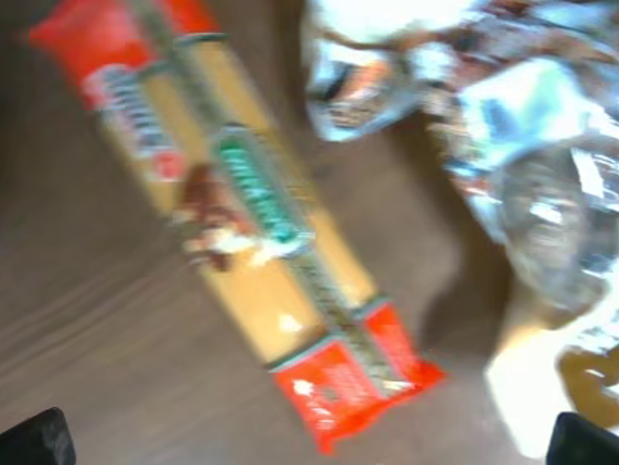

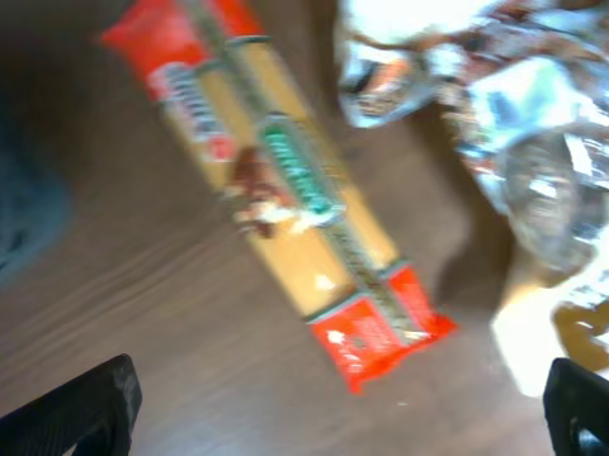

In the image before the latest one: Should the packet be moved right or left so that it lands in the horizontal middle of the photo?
right

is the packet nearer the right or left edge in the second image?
left

